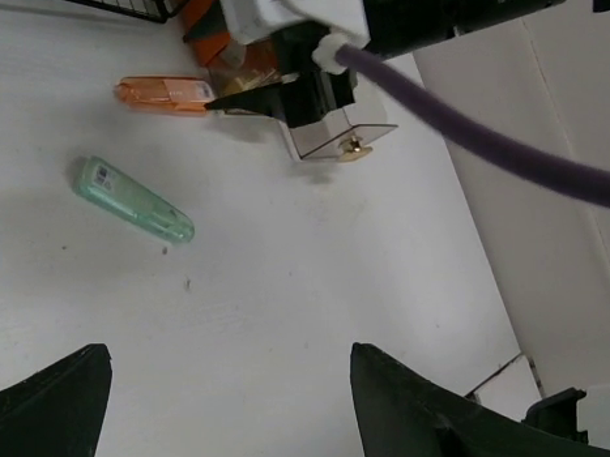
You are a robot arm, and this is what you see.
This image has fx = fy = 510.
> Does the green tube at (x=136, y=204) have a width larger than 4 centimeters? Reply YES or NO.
NO
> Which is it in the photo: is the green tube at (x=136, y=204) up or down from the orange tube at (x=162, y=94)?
down
